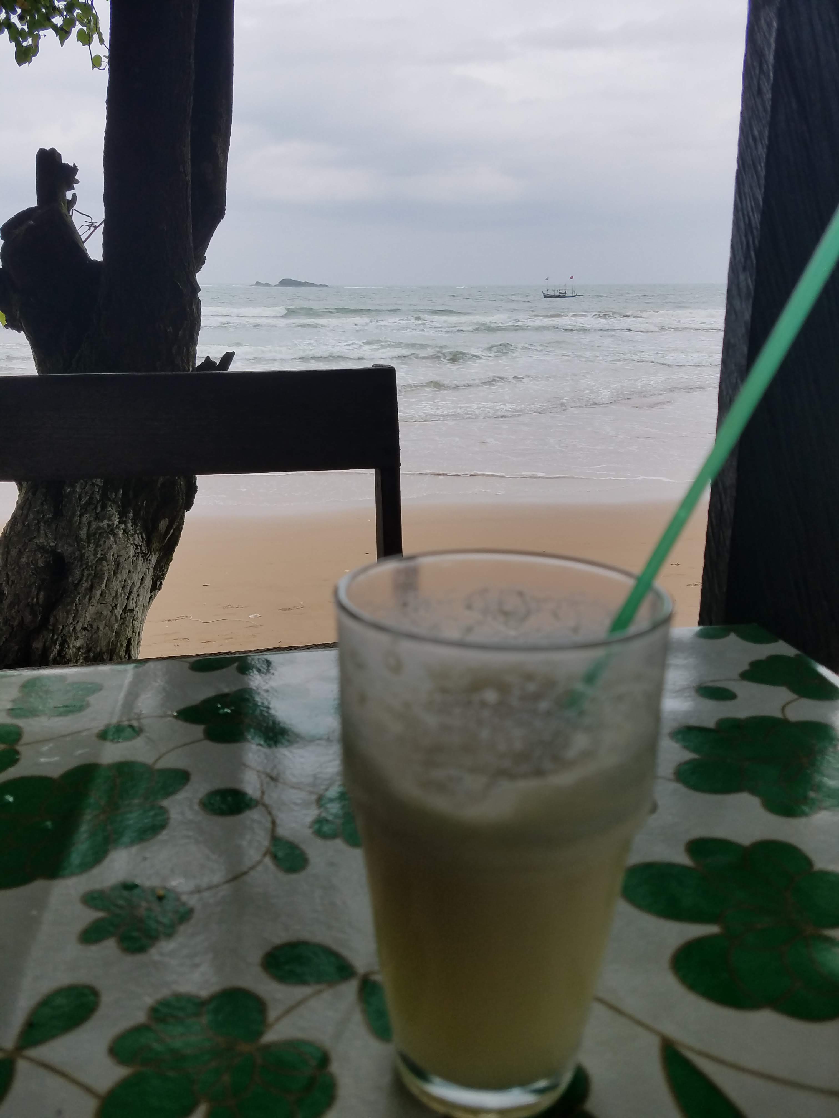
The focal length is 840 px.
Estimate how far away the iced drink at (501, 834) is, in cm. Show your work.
Edge pixels: (501, 552), (501, 1117)
Real span ≈ 16.5 cm
Apparent span = 1117 − 552 = 565 px
Distance from the camera = focal length × real span / apparent span = 840 × 16.5 / 565 = 24.5 cm
